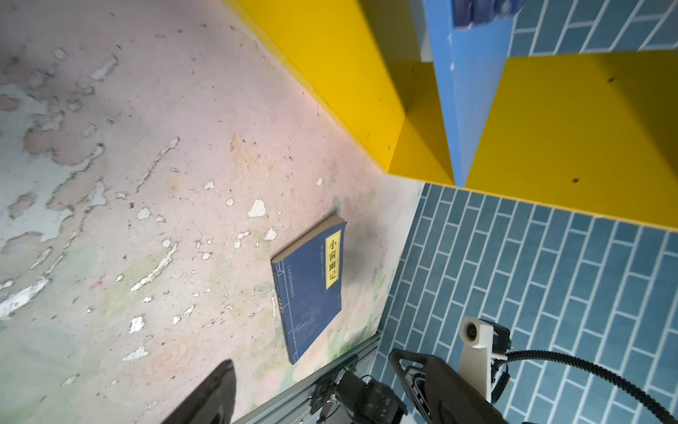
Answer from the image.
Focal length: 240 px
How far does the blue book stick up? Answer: around 1.7 cm
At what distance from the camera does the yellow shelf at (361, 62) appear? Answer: around 29.2 cm
